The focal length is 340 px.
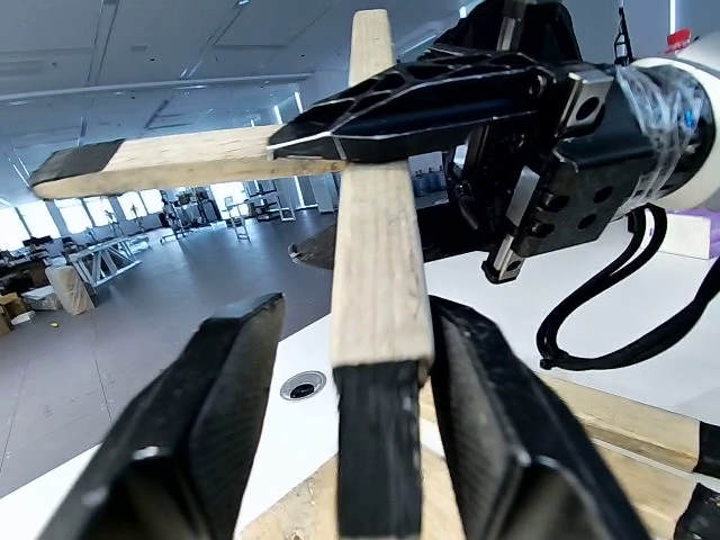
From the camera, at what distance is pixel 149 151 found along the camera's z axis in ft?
0.359

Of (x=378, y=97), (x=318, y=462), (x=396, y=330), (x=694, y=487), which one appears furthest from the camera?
(x=318, y=462)

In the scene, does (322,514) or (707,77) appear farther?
(322,514)

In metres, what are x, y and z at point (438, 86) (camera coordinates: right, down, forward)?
(0.021, -0.055, 0.093)

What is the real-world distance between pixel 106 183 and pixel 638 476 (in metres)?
0.317

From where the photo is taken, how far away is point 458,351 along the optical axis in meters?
0.068

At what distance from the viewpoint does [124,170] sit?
108 mm

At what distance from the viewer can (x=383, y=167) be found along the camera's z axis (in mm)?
94

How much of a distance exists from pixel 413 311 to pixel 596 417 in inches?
10.84

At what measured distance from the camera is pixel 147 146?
0.111 meters

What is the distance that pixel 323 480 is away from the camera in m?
0.259

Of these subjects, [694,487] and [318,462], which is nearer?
[694,487]

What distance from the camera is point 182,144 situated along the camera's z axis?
10.8cm

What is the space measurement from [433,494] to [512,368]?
0.694 feet

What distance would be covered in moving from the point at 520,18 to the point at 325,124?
0.317 feet

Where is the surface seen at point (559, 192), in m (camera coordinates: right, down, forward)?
(0.063, -0.030, 0.109)

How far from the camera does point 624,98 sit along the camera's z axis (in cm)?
11.6

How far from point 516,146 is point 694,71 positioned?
0.250 feet

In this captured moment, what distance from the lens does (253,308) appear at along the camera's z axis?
0.259 ft

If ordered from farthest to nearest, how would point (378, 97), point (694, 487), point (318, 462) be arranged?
point (318, 462)
point (694, 487)
point (378, 97)

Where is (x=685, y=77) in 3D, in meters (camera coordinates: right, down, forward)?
(0.118, -0.077, 0.122)

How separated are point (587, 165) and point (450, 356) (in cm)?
8.1

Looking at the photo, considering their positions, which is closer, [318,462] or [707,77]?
[707,77]
